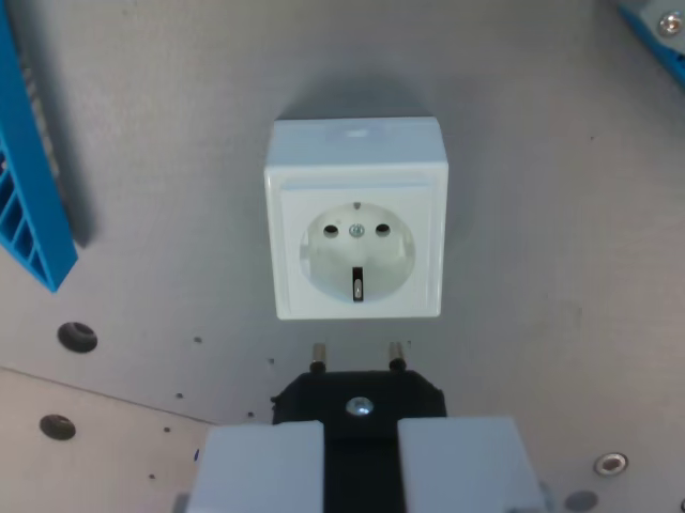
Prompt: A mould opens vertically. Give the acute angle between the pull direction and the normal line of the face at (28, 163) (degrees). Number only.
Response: 89

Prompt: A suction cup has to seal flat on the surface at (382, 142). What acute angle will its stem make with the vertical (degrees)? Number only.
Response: 87

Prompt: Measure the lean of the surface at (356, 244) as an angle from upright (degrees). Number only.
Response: 86

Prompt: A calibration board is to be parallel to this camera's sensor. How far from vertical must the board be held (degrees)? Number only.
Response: 61

